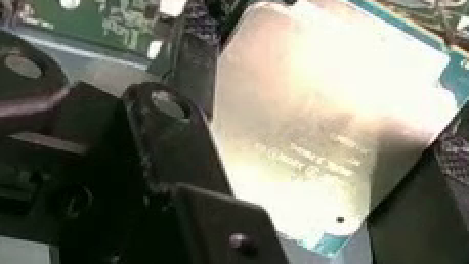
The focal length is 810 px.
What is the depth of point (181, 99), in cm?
11.8
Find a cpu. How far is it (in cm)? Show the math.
Position in the image: (343, 117)
Opposite edges: (217, 57), (413, 165)
Size in the image = sqrt((413 - 217)**2 + (165 - 57)**2) = 224 px
Actual size ~ 4.1 cm
Depth = focal length * actual size / size in the image = 810 * 4.1 / 224 = 14.8 cm
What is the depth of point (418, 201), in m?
0.145
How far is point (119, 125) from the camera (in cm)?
11.1
